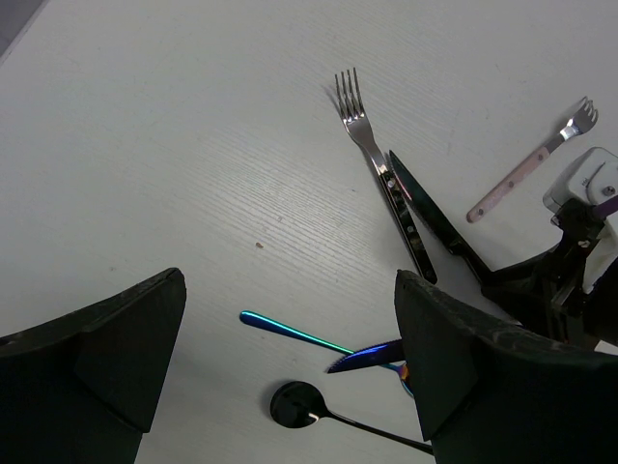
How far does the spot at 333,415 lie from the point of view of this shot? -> Roughly 0.334 m from the viewpoint.
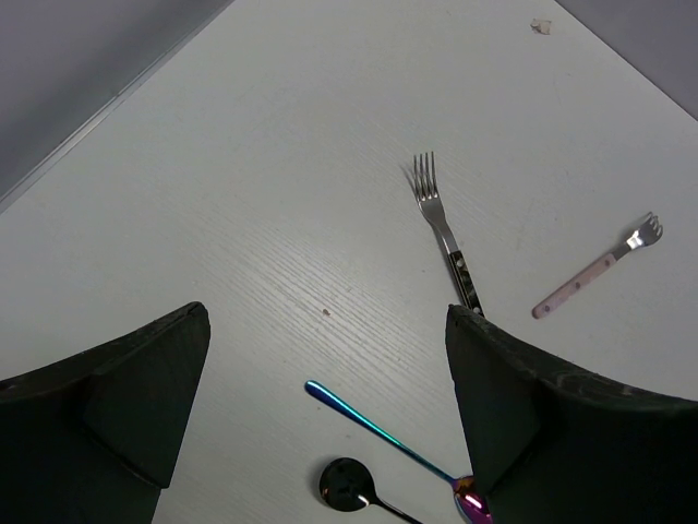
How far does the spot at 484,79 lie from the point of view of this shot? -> Roughly 0.473 m from the viewpoint.
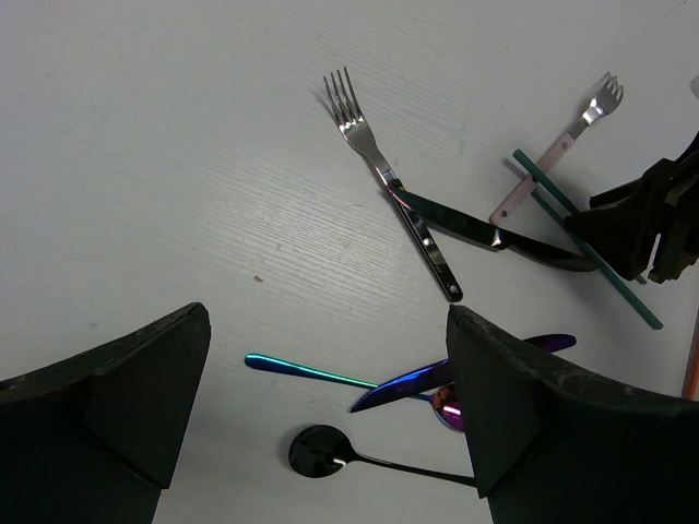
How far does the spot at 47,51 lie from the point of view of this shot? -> Roughly 0.313 m from the viewpoint.
